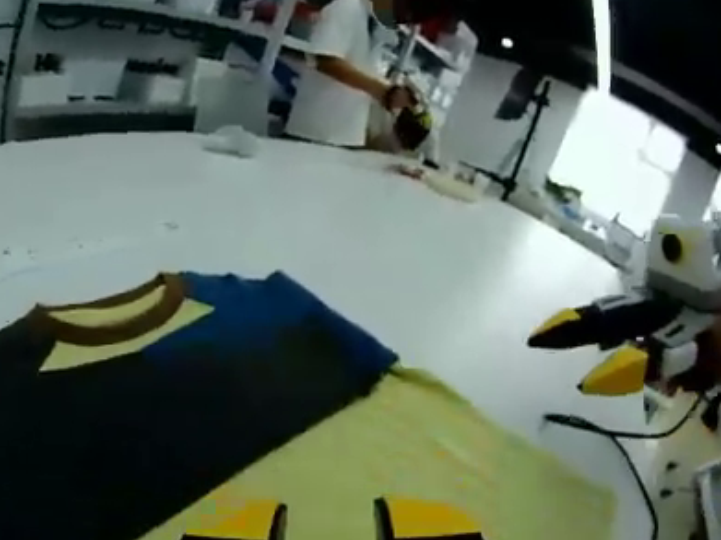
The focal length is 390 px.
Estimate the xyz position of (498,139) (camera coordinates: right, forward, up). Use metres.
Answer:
(1.865, 4.898, 1.811)

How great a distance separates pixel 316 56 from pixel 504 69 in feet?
15.769

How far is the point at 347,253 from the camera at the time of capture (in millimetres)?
518

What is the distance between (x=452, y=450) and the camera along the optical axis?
0.833 ft

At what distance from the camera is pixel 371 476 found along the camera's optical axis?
211 mm

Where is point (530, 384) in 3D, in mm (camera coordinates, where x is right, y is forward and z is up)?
(181, 375, -116)

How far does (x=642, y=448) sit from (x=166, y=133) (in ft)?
3.885

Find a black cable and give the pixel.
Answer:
[578,422]

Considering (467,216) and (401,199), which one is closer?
(401,199)

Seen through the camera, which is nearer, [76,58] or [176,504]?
[176,504]

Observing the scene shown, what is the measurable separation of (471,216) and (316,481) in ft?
3.265

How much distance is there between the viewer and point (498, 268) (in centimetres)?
71.5

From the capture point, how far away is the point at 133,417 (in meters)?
0.185

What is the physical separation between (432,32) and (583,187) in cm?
286.0

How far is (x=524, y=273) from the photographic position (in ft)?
2.469

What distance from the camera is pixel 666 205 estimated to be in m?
4.120

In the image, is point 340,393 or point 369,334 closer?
point 340,393

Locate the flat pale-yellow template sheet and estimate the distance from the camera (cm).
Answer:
(484, 470), 24.4 cm

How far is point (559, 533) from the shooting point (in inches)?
8.02
